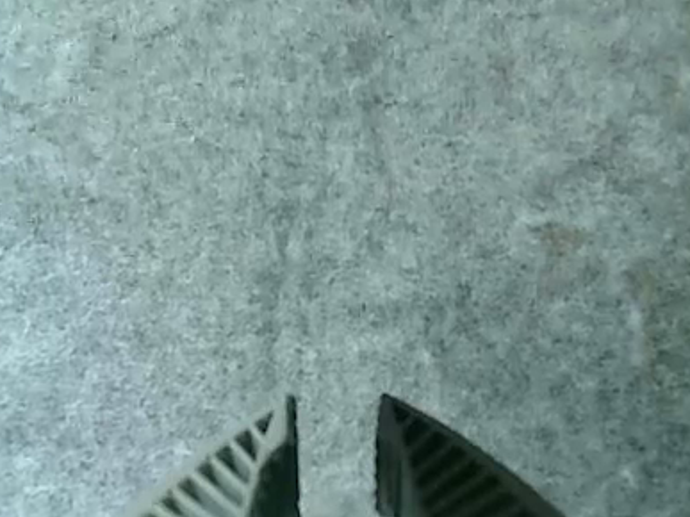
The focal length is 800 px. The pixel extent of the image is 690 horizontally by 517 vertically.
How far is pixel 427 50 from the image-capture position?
0.200 meters

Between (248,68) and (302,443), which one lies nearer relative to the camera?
(302,443)

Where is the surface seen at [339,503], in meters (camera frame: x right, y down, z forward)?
(-0.001, 0.056, 0.182)

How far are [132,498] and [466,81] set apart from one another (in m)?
0.128

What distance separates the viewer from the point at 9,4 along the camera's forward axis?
0.739 ft

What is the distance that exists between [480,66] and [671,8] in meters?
0.046

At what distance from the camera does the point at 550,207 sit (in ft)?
0.613

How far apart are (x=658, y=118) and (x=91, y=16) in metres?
0.147

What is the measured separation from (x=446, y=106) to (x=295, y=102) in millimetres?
38

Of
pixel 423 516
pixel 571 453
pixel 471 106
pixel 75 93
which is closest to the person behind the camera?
pixel 423 516

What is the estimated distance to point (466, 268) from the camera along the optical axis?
187 millimetres

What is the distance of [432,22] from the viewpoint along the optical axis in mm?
201

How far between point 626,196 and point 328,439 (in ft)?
0.290

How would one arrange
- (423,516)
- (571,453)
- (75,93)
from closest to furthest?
(423,516) → (571,453) → (75,93)

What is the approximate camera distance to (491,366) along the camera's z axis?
0.182 metres

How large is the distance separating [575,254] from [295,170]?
0.070 metres

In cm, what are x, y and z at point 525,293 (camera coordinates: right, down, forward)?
(4.1, 0.8, 18.4)

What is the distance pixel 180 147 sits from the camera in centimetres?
20.7

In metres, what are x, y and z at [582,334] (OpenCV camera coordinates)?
(0.053, 0.017, 0.180)

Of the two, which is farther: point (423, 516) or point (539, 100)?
point (539, 100)

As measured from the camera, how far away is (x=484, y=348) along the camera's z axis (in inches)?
7.21

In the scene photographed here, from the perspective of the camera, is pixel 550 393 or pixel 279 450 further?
pixel 550 393

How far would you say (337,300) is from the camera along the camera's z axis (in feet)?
0.629
